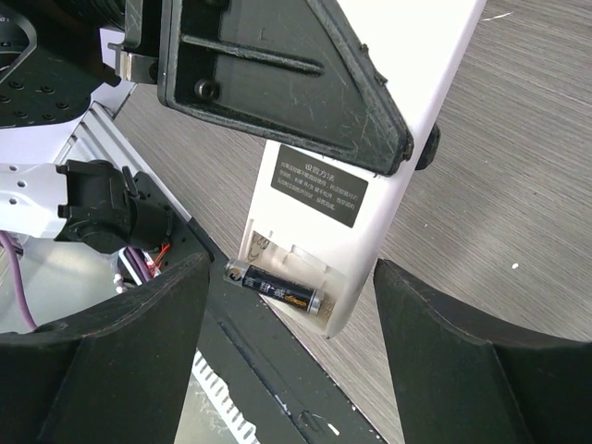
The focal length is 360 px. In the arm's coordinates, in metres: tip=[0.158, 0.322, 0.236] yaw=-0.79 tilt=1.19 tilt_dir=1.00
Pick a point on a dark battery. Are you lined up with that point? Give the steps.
Dark battery: at (276, 289)
Spot straight below the gripper: (290, 265)
Error right in the picture: about -0.003 m
Error up in the picture: about -0.010 m
Picture right, in the arm's axes = (cos(yaw), sin(yaw)) = (cos(-0.79), sin(-0.79)) = (0.704, -0.710)
Picture up, in the arm's axes = (-sin(yaw), cos(yaw)) = (0.710, 0.704)
Move = error right * picture right + error up * picture up = -0.003 * (0.704, -0.710) + (-0.010) * (0.710, 0.704) = (-0.009, -0.005) m
New position = tip + move = (0.158, 0.322) + (-0.009, -0.005) = (0.149, 0.317) m
Length of the move = sqrt((-0.009)^2 + (-0.005)^2) = 0.010 m
Lined up (within 0.02 m)? 0.010 < 0.02, so yes
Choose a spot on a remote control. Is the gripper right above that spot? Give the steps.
Remote control: at (416, 92)
Spot straight below the gripper: (290, 265)
Error right in the picture: about 0.061 m
Error up in the picture: about 0.040 m
Picture right, in the arm's axes = (cos(yaw), sin(yaw)) = (cos(-0.79), sin(-0.79)) = (0.704, -0.710)
Picture up, in the arm's axes = (-sin(yaw), cos(yaw)) = (0.710, 0.704)
Move = error right * picture right + error up * picture up = 0.061 * (0.704, -0.710) + 0.040 * (0.710, 0.704) = (0.071, -0.015) m
New position = tip + move = (0.158, 0.322) + (0.071, -0.015) = (0.229, 0.307) m
Length of the move = sqrt(0.071^2 + (-0.015)^2) = 0.073 m
Lined up (within 0.02 m)? 0.073 >= 0.02, so no
